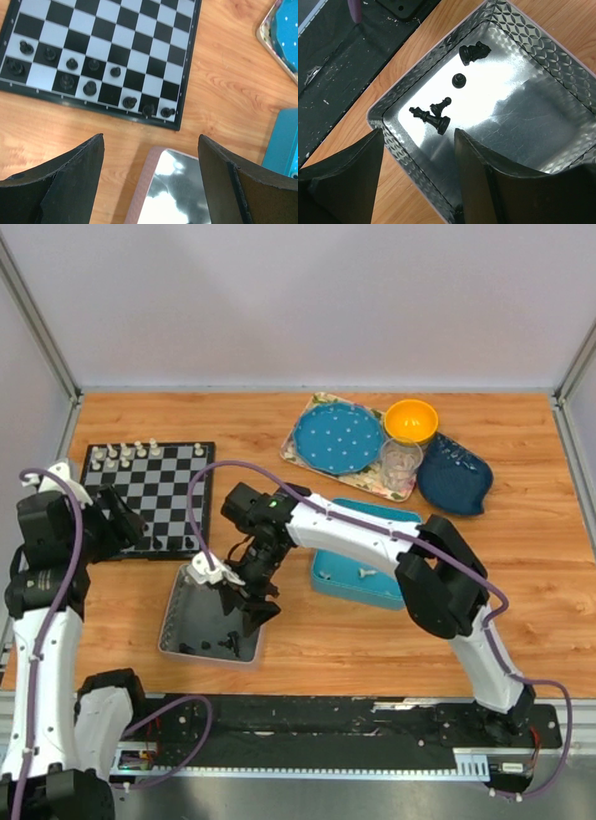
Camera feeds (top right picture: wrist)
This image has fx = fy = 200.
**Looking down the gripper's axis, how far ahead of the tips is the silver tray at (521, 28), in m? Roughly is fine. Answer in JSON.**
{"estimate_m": 0.10}

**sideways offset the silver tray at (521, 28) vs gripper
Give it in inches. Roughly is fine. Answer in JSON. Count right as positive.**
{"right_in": 4}

